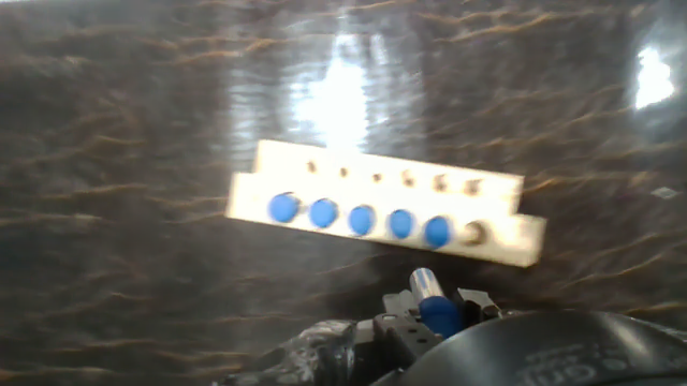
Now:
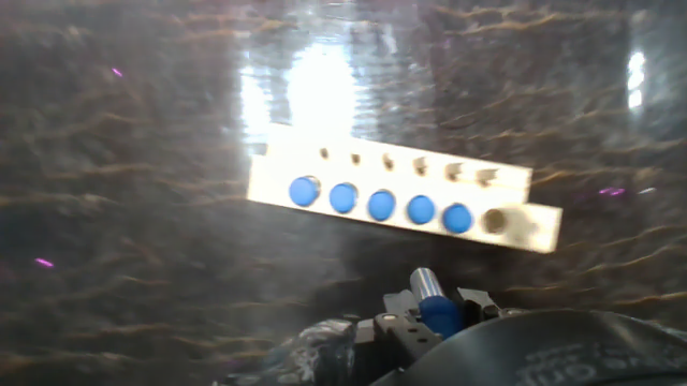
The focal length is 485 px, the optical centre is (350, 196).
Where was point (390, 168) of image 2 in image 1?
[377, 180]
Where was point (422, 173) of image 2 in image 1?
[410, 184]
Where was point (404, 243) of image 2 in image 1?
[392, 256]
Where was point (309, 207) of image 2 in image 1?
[289, 223]
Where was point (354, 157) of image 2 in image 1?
[342, 169]
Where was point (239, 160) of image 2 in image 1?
[228, 176]
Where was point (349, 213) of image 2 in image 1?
[328, 229]
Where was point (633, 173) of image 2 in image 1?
[628, 178]
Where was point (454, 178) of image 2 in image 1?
[442, 189]
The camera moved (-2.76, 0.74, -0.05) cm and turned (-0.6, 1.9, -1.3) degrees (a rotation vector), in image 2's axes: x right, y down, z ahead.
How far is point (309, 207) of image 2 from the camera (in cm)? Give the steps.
Match in image 1: (289, 223)
Lens distortion: small
Without the rotation = (289, 223) rotated by (0.6, -1.9, 1.3) degrees = (272, 216)
Parallax in x = 272 - 309 = -37 px
Pixels from centre = 272 - 350 = -78 px
Depth = (focal length × move right - pixels from centre × move ahead) / parallax = (485 × (-2.76) - (-78) × (-0.05)) / (-37) = (-1338.6 - 3.9) / (-37) = -1342.5 / (-37) = 36.3 cm
